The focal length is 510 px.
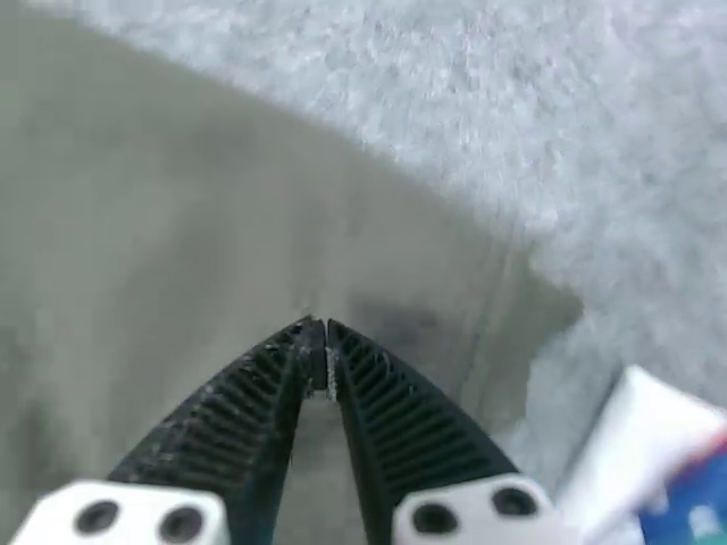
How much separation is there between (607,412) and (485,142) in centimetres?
9.7

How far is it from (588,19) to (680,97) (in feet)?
0.12

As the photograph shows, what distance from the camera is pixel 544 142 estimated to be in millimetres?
158

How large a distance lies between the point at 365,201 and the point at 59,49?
0.322ft

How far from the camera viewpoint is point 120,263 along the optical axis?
0.16 metres

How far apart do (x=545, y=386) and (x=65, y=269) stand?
0.522 ft

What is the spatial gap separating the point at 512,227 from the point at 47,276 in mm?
146

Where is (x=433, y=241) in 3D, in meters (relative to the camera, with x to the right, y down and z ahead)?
(0.024, -0.008, 0.163)

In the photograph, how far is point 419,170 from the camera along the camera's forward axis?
15.8 centimetres

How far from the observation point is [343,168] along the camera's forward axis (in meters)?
0.16

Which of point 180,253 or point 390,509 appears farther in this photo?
point 180,253

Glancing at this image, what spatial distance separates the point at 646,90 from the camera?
0.513 ft

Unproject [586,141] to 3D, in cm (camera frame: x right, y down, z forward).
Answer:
(7.0, -3.8, 15.9)

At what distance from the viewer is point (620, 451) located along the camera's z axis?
16.2 cm

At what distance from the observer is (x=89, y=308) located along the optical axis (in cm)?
16.3

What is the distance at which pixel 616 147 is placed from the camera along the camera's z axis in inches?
6.27

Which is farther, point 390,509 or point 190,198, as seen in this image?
point 190,198

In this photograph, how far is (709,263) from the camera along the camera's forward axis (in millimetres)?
168

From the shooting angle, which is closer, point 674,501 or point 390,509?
point 390,509

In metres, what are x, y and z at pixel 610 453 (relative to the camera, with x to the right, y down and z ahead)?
(0.080, 0.060, 0.164)
